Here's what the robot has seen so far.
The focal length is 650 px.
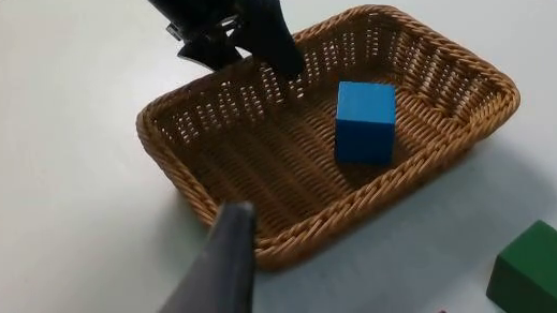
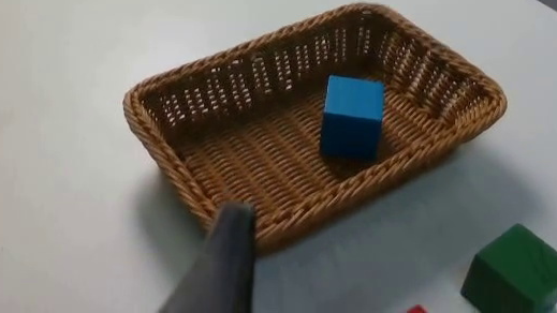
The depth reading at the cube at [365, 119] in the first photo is 54.9 cm.
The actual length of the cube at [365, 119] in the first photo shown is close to 7.1 cm.
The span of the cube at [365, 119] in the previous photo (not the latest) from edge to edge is 4.8 cm.
